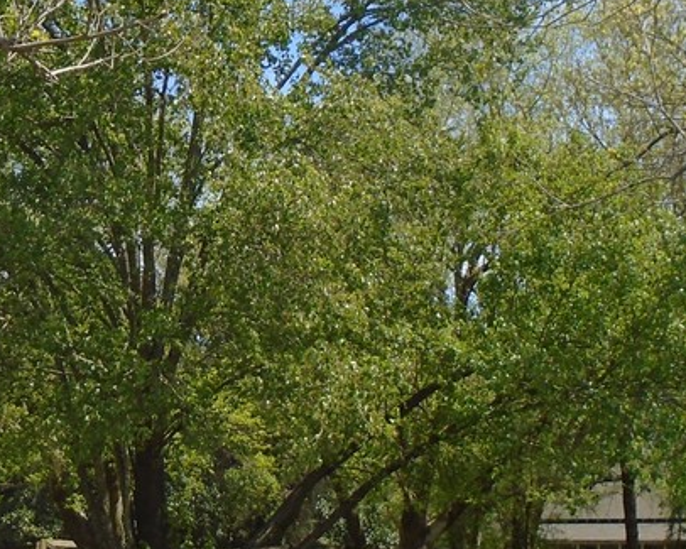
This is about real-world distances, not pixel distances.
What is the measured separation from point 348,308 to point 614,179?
12.8 feet

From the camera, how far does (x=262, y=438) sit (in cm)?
2129

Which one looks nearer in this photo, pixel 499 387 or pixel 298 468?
pixel 499 387

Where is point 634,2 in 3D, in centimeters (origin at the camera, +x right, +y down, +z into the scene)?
(230, -216, 1044)

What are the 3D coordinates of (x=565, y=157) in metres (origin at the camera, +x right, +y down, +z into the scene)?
(3.45, -1.83, 20.52)

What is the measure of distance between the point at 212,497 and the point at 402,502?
540cm

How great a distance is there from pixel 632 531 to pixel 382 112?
1126 inches

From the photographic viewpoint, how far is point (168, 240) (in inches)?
669

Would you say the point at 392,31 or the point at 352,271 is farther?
the point at 392,31

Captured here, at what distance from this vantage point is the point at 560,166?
2030 centimetres

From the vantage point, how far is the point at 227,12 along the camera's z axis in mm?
17400

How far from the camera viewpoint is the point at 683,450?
20.6 m

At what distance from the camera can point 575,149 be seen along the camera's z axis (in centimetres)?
2080

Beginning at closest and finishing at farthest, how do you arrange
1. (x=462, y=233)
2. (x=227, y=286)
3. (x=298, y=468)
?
(x=227, y=286), (x=462, y=233), (x=298, y=468)

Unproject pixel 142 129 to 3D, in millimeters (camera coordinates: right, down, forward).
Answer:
(-2801, -2034, 17936)

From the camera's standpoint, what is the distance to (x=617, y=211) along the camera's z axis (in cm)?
1961

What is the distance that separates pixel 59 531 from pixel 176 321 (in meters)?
20.1

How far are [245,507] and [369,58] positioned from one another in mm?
17531

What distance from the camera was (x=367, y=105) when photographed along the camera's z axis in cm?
1851

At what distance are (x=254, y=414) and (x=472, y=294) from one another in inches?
215

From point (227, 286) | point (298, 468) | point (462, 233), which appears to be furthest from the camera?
point (298, 468)

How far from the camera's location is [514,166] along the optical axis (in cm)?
2013

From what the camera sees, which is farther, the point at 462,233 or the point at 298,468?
the point at 298,468
